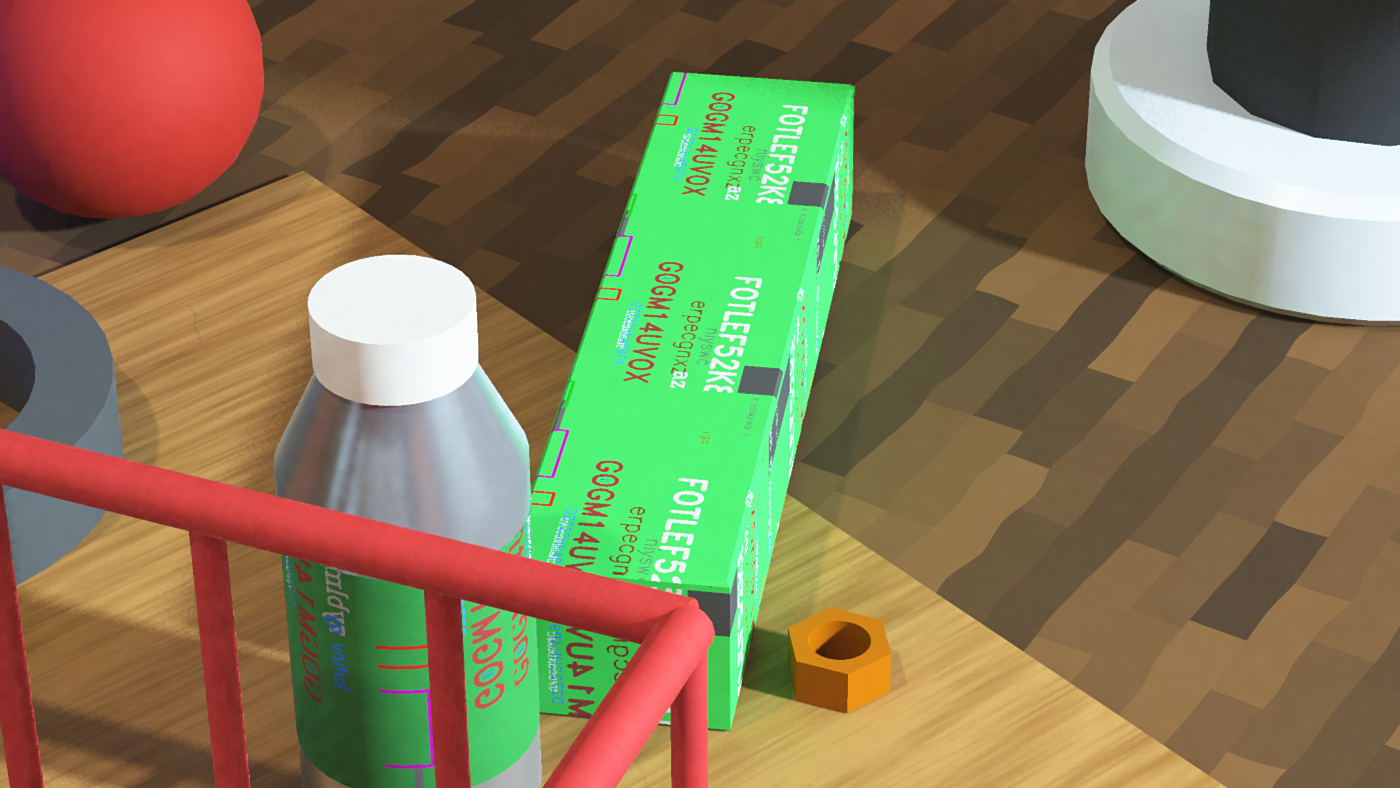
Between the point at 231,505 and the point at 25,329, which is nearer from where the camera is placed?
the point at 231,505

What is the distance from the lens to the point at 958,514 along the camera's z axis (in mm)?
788

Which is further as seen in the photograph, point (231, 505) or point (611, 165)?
point (611, 165)

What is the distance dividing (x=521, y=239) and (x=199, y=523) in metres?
0.271

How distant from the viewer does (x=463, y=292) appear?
651mm

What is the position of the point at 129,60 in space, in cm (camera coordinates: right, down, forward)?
(-13.3, -7.8, 84.5)

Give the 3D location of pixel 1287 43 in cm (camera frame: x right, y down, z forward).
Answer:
(13.7, -8.2, 84.6)

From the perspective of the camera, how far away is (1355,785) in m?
0.712

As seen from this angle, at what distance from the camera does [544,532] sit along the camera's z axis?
0.716 metres

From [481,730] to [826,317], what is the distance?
198 mm

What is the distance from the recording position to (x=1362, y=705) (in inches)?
28.84

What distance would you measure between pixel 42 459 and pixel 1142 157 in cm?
32.2

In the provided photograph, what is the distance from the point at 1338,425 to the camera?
32.11 inches

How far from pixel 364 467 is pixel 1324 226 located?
0.280 meters

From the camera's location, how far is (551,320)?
2.801 ft

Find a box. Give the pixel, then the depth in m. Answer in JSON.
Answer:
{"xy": [697, 370], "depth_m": 0.764}

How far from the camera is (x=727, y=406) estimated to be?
2.469 ft

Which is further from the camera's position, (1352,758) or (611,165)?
(611,165)
